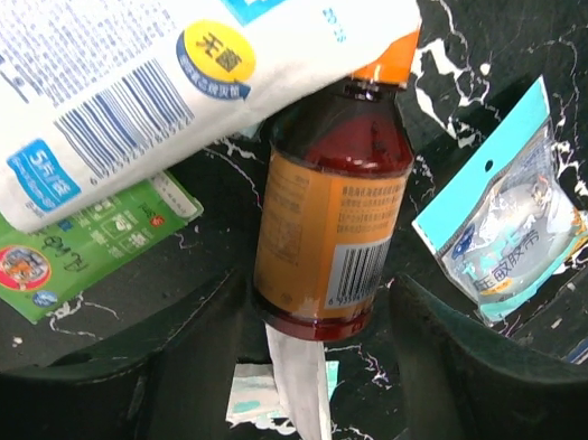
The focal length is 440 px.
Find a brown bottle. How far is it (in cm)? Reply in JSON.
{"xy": [342, 153], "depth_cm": 11.7}
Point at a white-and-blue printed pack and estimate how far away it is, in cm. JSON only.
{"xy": [118, 61], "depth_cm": 9.7}
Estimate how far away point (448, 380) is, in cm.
8.1
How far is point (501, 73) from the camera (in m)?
0.168
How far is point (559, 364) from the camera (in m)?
0.071
